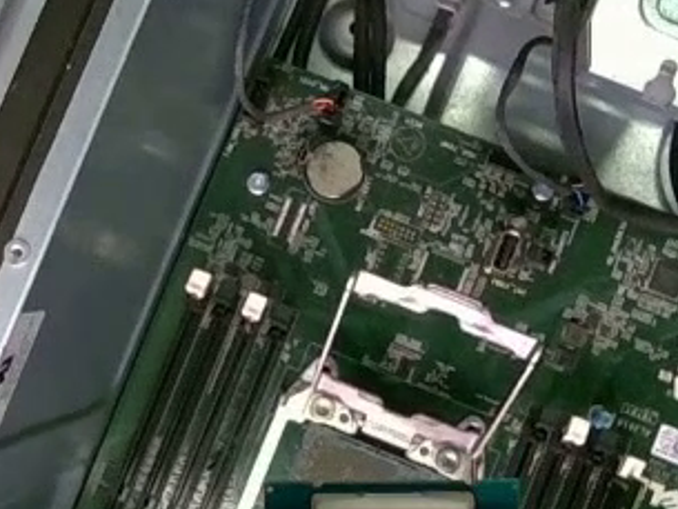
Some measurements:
For this image, is the point at [5, 225] less than 9 centimeters away from the camera? Answer in JSON.
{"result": false}

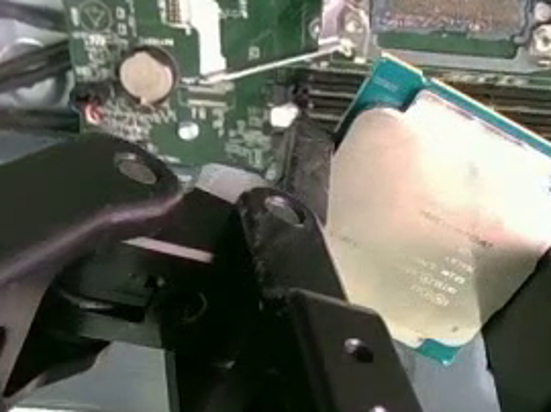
For this image, is the point at [323, 54] less than 50 centimeters away from the camera? Answer in JSON.
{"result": true}

